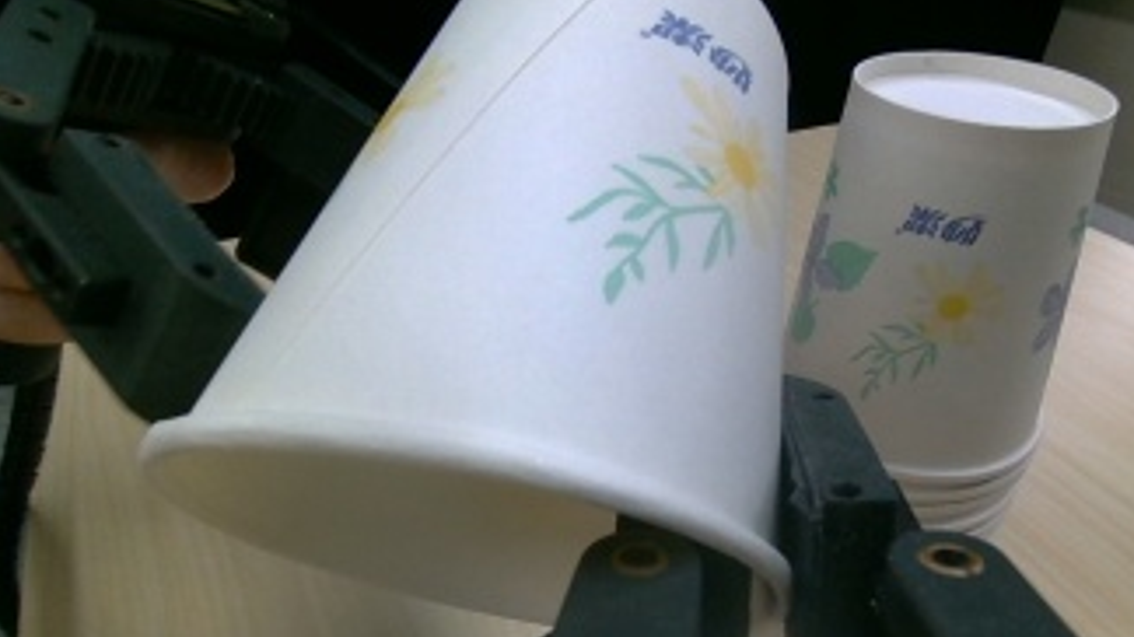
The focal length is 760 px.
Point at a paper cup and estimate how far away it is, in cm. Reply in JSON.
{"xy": [974, 134], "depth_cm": 13.9}
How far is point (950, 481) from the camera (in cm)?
17.9
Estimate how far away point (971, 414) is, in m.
0.169
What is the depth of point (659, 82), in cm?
8.7
